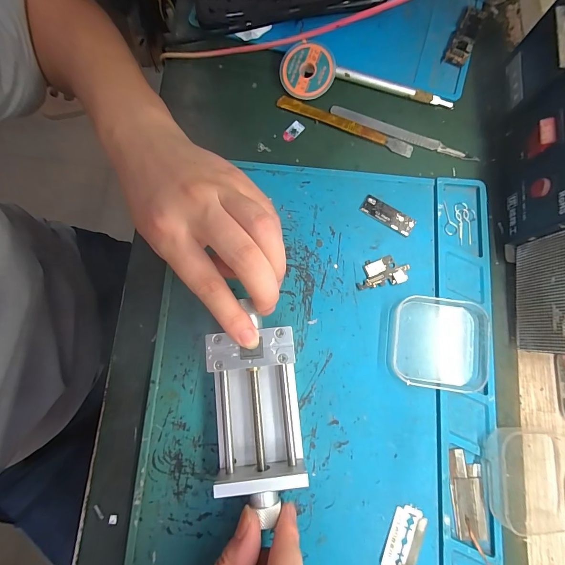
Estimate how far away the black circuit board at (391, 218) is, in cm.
24.9
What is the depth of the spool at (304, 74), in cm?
26.2
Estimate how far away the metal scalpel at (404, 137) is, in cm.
26.4
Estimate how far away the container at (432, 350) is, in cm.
22.7
